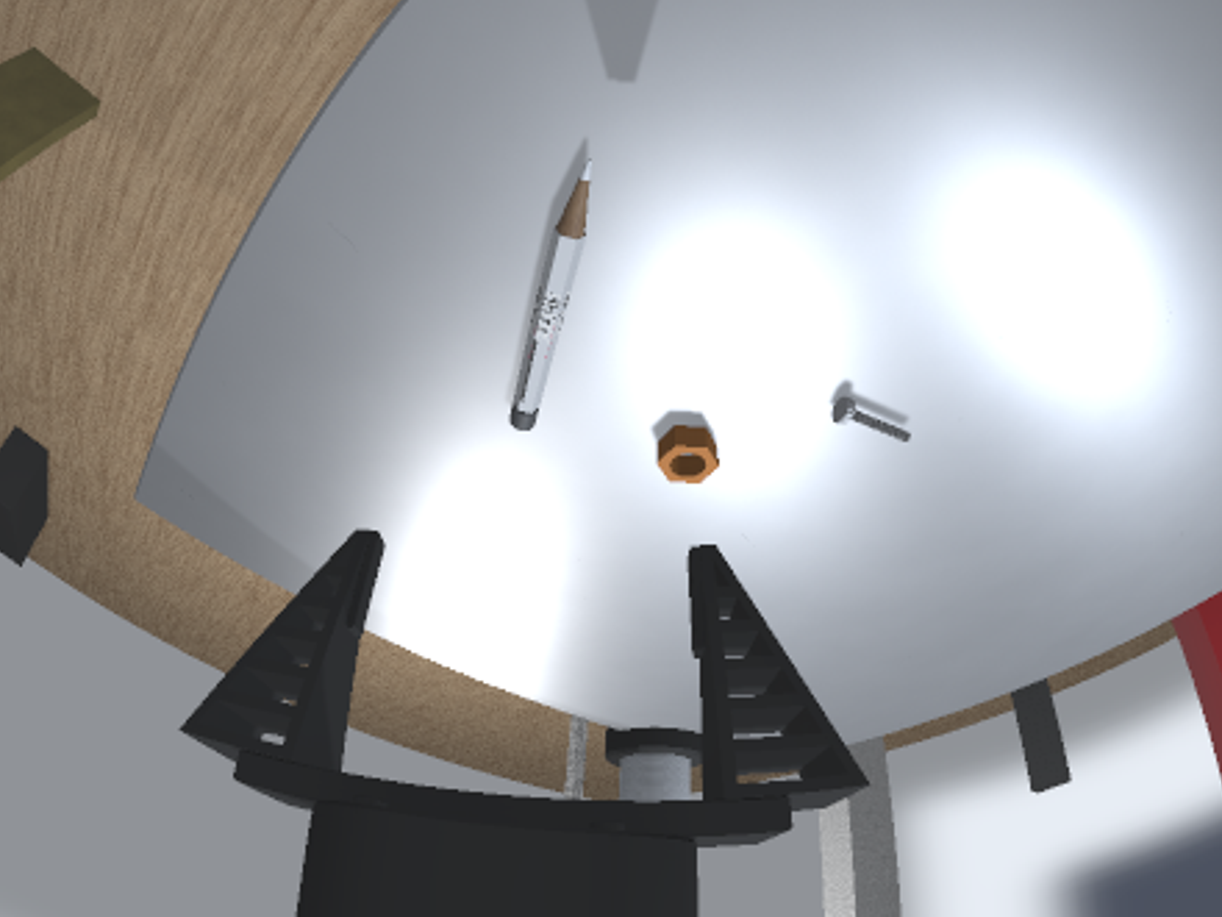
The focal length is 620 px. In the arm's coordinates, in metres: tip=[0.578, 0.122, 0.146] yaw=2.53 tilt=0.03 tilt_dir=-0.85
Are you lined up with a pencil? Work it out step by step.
Pencil: pixel (551, 304)
Where the gripper would land: (570, 313)
Gap right in the image ≈ -0.004 m
Gap up in the image ≈ 0.009 m
Image right, in the arm's axes = (cos(yaw), sin(yaw)) = (cos(2.53), sin(2.53)) = (-0.819, 0.574)
Image up, in the arm's axes = (-sin(yaw), cos(yaw)) = (-0.574, -0.819)
Move = gap right × image right + gap up × image up = -0.004 × (-0.819, 0.574) + 0.009 × (-0.574, -0.819) = (-0.002, -0.010) m
Goal = tip + move = (0.578, 0.122) + (-0.002, -0.010) = (0.576, 0.112) m
Length of the move = √((-0.002)² + (-0.010)²) = 0.010 m
Lined up (within 0.02 m)? 0.010 < 0.02, so yes
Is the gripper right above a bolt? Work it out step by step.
Bolt: pixel (845, 412)
Where the gripper would land: (570, 313)
Gap right in the image ≈ 0.091 m
Gap up in the image ≈ -0.028 m
Image right, in the arm's axes = (cos(yaw), sin(yaw)) = (cos(2.53), sin(2.53)) = (-0.819, 0.574)
Image up, in the arm's axes = (-sin(yaw), cos(yaw)) = (-0.574, -0.819)
Move = gap right × image right + gap up × image up = 0.091 × (-0.819, 0.574) + (-0.028) × (-0.574, -0.819) = (-0.058, 0.075) m
Goal = tip + move = (0.578, 0.122) + (-0.058, 0.075) = (0.520, 0.197) m
Length of the move = √((-0.058)² + 0.075²) = 0.095 m
Lined up (within 0.02 m)? 0.095 ≥ 0.02, so no
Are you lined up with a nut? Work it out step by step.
Nut: pixel (687, 465)
Where the gripper would land: (570, 313)
Gap right in the image ≈ 0.042 m
Gap up in the image ≈ -0.061 m
Image right, in the arm's axes = (cos(yaw), sin(yaw)) = (cos(2.53), sin(2.53)) = (-0.819, 0.574)
Image up, in the arm's axes = (-sin(yaw), cos(yaw)) = (-0.574, -0.819)
Move = gap right × image right + gap up × image up = 0.042 × (-0.819, 0.574) + (-0.061) × (-0.574, -0.819) = (0.001, 0.074) m
Goal = tip + move = (0.578, 0.122) + (0.001, 0.074) = (0.579, 0.196) m
Length of the move = √(0.001² + 0.074²) = 0.074 m
Lined up (within 0.02 m)? 0.074 ≥ 0.02, so no
